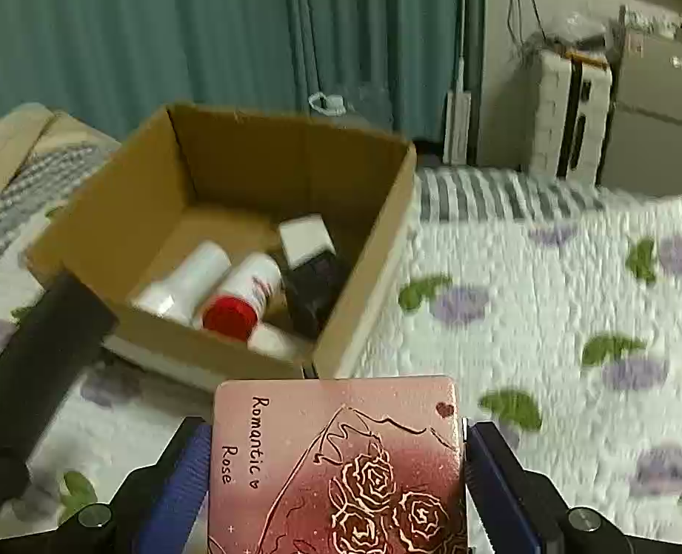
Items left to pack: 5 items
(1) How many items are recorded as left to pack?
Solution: 5 items
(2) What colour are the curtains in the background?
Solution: Teal green
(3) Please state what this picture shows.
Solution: A gripper holds a decorated item near an open box of small objects on a bed.
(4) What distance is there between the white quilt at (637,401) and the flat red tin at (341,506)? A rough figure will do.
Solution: About 0.23 metres
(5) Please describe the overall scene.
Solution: An open cardboard box containing several small items rests on a bed with a floral cover. In the foreground, a gripper holds a flat, square item decorated with line-drawn flowers. Curtains and a pale suitcase are visible in the background.
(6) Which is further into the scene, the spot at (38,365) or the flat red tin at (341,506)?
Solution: The spot at (38,365)
